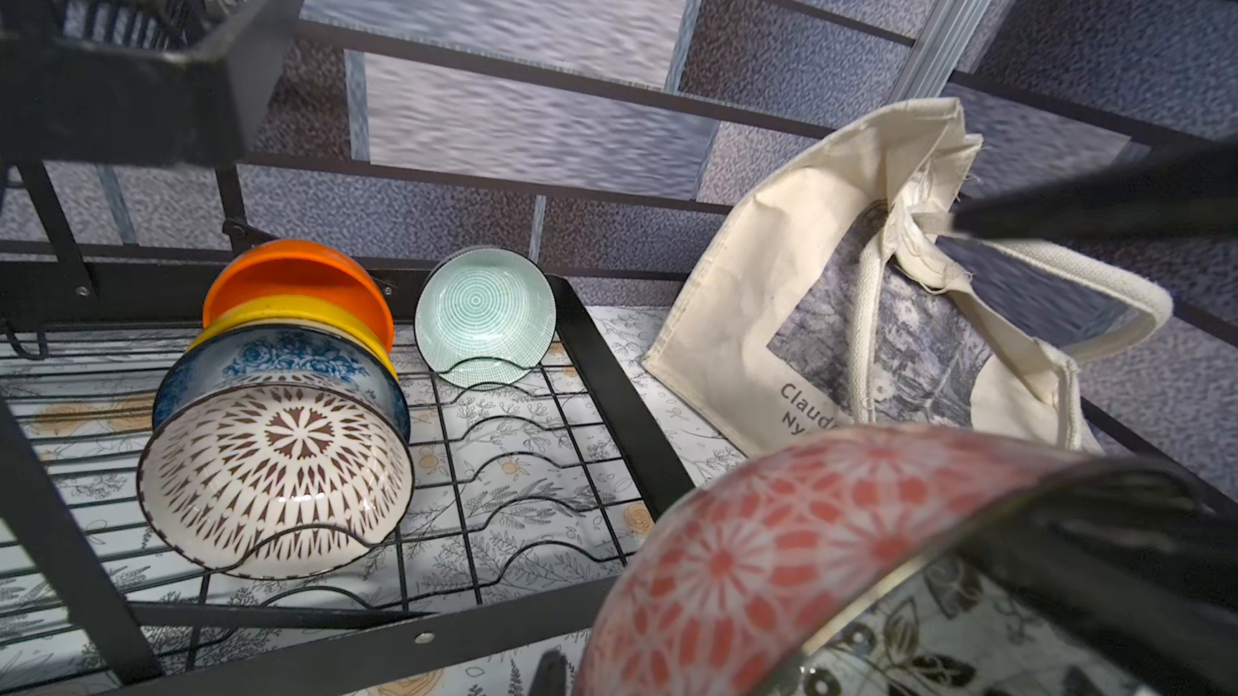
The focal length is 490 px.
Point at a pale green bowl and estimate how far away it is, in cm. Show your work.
Location: (486, 307)
Opposite edges: (414, 322), (555, 310)
Apparent span = sqrt((555 - 414)^2 + (322 - 310)^2) = 142 px
Actual span: about 10.9 cm
Depth = focal length * actual span / apparent span = 490 * 10.9 / 142 = 37.6 cm
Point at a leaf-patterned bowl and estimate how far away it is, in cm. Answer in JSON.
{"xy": [275, 468], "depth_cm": 26.7}
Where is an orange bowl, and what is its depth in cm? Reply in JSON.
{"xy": [285, 265], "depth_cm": 28.7}
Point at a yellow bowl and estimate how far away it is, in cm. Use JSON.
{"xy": [304, 311], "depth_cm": 24.7}
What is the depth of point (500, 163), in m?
0.464
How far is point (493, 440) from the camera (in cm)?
36.6
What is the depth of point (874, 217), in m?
0.374
